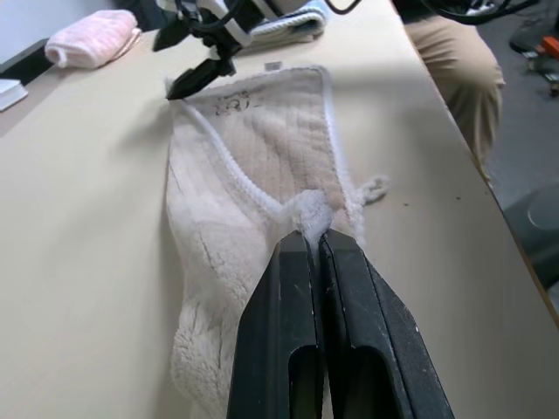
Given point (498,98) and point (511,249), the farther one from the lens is point (498,98).
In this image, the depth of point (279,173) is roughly 29 centimeters.
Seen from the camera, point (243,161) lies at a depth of 31 centimeters.
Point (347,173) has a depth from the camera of 28 centimeters.
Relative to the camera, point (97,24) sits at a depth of 64 centimeters.
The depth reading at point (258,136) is 34 centimeters.
